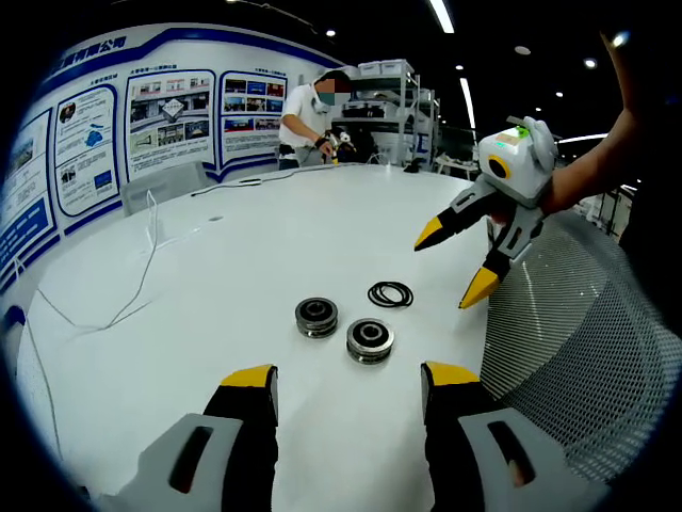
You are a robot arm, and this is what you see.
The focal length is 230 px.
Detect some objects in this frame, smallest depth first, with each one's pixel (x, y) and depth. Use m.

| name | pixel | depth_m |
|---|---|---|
| metal pulley wheel | [370, 340] | 0.181 |
| metal pulley wheel | [314, 317] | 0.206 |
| white storage bin | [373, 68] | 1.934 |
| white storage bin | [390, 110] | 2.185 |
| white storage bin | [387, 143] | 2.629 |
| white storage bin | [422, 124] | 3.038 |

